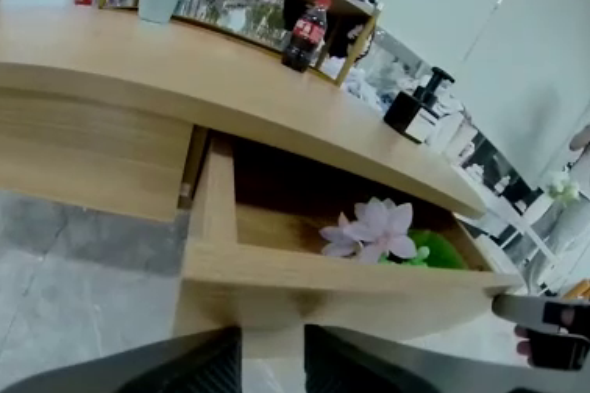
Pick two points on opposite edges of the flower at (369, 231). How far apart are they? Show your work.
True size: about 5.8 cm
Endpoints: (343, 234), (409, 227)
Size in the image = sqrt((409 - 343)^2 + (234 - 227)^2) = 66 px
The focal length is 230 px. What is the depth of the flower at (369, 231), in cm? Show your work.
Distance = focal length * true size / size in the image = 230 * 5.8 / 66 = 20.2 cm
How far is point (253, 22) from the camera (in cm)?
81.0
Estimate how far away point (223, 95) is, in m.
0.13
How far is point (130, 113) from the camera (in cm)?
14.0
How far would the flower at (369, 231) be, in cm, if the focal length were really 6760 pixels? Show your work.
Distance = focal length * true size / size in the image = 6760 * 5.8 / 66 = 594.1 cm
